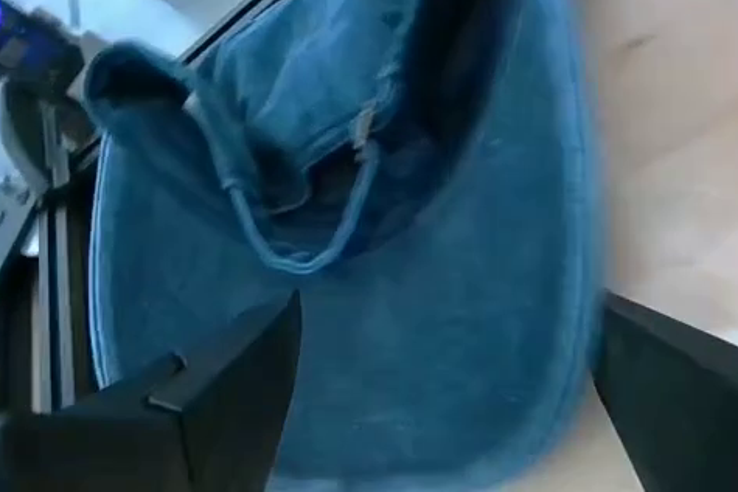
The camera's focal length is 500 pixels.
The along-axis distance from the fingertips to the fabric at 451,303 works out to 0.025 m.
